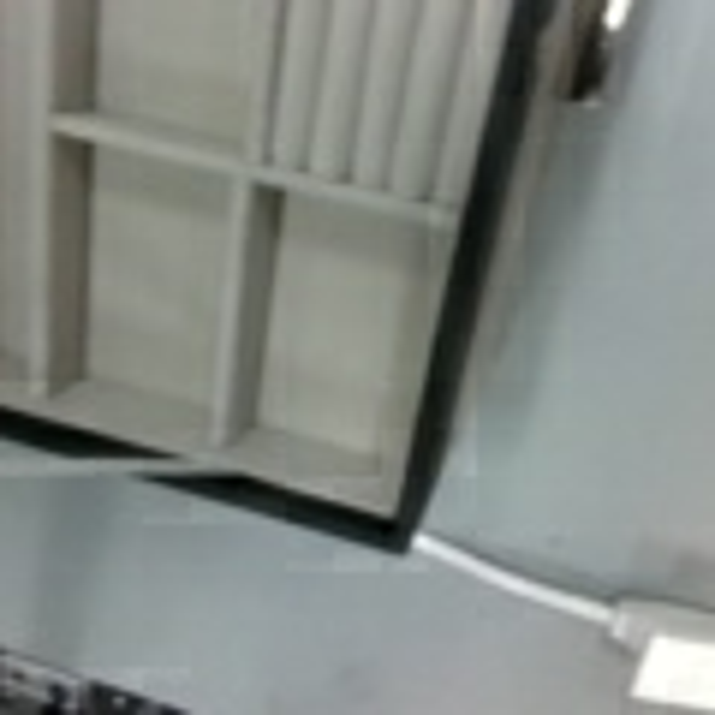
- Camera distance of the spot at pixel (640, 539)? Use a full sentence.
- The z-distance from the camera to the spot at pixel (640, 539) is 34.0 centimetres.
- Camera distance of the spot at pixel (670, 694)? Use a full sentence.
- From the lens, the spot at pixel (670, 694) is about 33.2 centimetres away.
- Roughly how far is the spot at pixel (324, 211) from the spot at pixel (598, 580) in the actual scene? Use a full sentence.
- Going straight from the spot at pixel (324, 211) to the spot at pixel (598, 580) covers 19.4 centimetres.
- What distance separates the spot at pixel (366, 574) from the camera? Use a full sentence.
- From where the picture was taken, the spot at pixel (366, 574) is about 38.2 centimetres away.
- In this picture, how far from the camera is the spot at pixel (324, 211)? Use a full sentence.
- The camera sees the spot at pixel (324, 211) at a depth of 23.7 centimetres.
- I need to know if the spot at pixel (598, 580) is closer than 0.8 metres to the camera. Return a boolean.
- True
